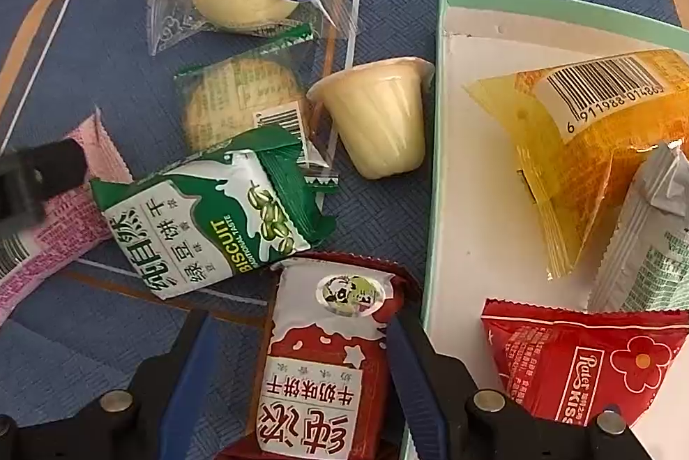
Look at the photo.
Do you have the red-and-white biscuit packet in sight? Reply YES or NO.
YES
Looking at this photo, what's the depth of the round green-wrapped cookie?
16.5 centimetres
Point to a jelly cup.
column 377, row 123
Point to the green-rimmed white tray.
column 458, row 21
